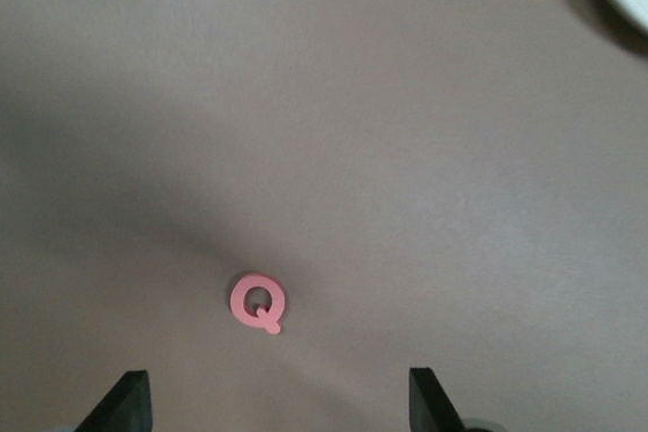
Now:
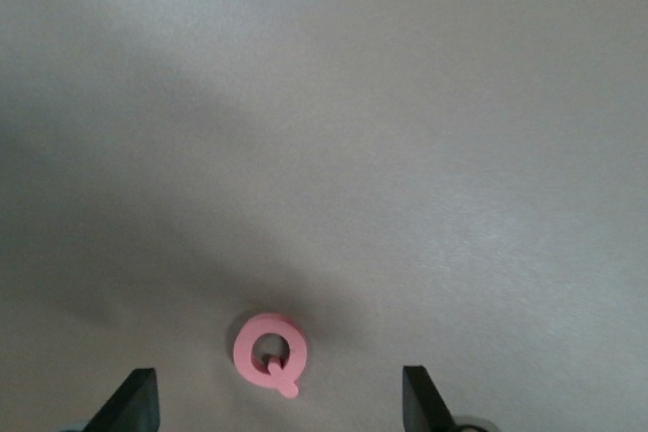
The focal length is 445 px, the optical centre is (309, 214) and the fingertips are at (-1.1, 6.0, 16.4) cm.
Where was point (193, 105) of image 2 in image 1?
[187, 123]
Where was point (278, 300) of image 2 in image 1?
[262, 262]
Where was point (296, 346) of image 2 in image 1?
[277, 296]
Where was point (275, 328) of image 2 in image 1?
[261, 283]
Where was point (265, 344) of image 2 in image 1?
[254, 295]
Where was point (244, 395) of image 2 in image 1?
[237, 333]
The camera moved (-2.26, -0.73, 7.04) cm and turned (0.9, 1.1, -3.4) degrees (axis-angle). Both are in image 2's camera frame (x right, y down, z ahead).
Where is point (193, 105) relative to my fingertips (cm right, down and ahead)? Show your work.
Match in image 1: (187, 123)
Lens distortion: small
With the camera's turn undone = (187, 123) rotated by (-0.9, -1.1, 3.4) degrees = (184, 122)
Disparity in y = 122 - 105 = 17 px
Pixels from centre = 122 - 214 = -92 px
Depth = (focal length * move down - pixels from centre * move ahead) / disparity = (445 * (-0.73) - (-92) * 7.04) / 17 = (-324.85 - (-647.68)) / 17 = 322.83 / 17 = 19.0 cm
Right of the camera = (x - centre x) * depth / focal length = (193 - 309) * 19.0 / 445 = -5.0 cm
Down from the camera = (y - centre y) * depth / focal length = (105 - 214) * 19.0 / 445 = -4.7 cm
Offset = (right, down, depth) - fingertips = (-5.0, -4.7, 19.0) - (-1.1, 6.0, 16.4) = (-3.9, -10.7, 2.6) cm
If I closed now, would that point be between the fingertips? no
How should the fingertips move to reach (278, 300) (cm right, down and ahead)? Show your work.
Match in image 1: (262, 262)
Lens distortion: small
With the camera's turn undone = (262, 262) rotated by (-0.9, -1.1, 3.4) degrees = (250, 266)
Disparity in y = 266 - 300 = -34 px
Pixels from centre = 266 - 214 = 52 px
Depth = (focal length * move down - pixels from centre * move ahead) / disparity = (445 * (-0.73) - 52 * 7.04) / (-34) = (-324.85 - 366.08) / (-34) = -690.93 / (-34) = 20.3 cm
Right of the camera = (x - centre x) * depth / focal length = (278 - 309) * 20.3 / 445 = -1.4 cm
Down from the camera = (y - centre y) * depth / focal length = (300 - 214) * 20.3 / 445 = 3.9 cm
Offset = (right, down, depth) - fingertips = (-1.4, 3.9, 20.3) - (-1.1, 6.0, 16.4) = (-0.3, -2.1, 3.9) cm
If I closed now, would that point be between the fingertips? no
